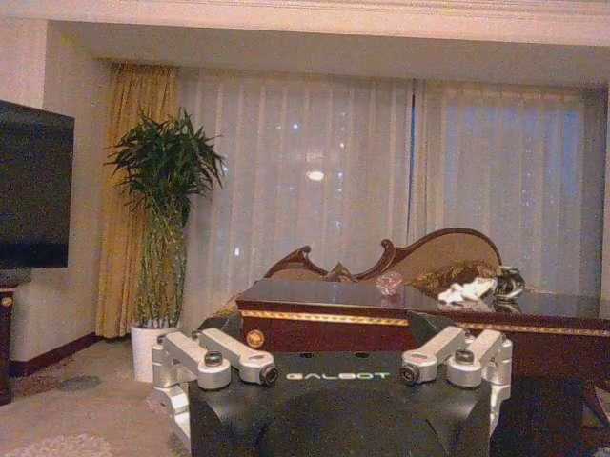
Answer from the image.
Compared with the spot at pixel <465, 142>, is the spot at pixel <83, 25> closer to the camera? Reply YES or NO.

YES

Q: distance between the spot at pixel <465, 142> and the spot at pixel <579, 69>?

3.0 ft

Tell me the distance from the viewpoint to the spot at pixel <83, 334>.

9.8 ft

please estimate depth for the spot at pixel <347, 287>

4.1 ft

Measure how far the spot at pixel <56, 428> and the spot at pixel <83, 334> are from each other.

4.3 ft

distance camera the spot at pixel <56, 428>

6.0 ft

